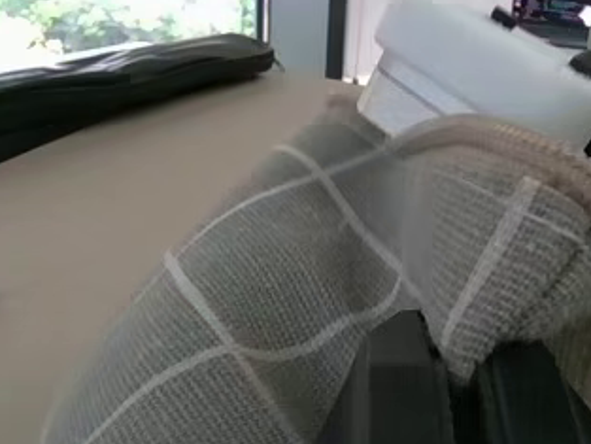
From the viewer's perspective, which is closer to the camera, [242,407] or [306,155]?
[242,407]

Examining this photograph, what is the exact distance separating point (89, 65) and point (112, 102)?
0.145 ft

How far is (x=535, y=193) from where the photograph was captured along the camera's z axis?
8.0 cm

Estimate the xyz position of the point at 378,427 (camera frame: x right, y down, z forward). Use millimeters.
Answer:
(8, 19, 66)

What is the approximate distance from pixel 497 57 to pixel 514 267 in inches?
2.29

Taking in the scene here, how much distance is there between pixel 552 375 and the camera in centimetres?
7.1

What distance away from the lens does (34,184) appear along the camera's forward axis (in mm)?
461

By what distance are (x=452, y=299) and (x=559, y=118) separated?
5.5 cm

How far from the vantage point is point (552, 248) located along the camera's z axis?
78 mm

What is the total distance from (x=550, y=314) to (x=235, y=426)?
0.043 metres

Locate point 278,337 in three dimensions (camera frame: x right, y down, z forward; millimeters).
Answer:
(-2, 17, 111)

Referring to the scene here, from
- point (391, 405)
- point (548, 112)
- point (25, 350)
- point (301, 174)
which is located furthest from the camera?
point (25, 350)

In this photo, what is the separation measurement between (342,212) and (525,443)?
0.234ft

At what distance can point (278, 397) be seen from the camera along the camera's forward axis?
10.0 centimetres

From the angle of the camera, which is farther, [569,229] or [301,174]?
[301,174]

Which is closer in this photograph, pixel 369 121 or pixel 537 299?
pixel 537 299

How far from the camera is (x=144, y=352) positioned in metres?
0.114

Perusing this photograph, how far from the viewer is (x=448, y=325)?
7.7 cm

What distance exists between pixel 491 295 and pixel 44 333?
0.828ft

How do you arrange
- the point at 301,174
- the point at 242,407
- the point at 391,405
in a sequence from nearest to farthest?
the point at 391,405 < the point at 242,407 < the point at 301,174

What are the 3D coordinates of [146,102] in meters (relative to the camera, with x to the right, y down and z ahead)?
(-0.120, -0.096, 0.627)

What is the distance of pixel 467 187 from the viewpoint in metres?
0.088

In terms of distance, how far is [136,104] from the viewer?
610 mm
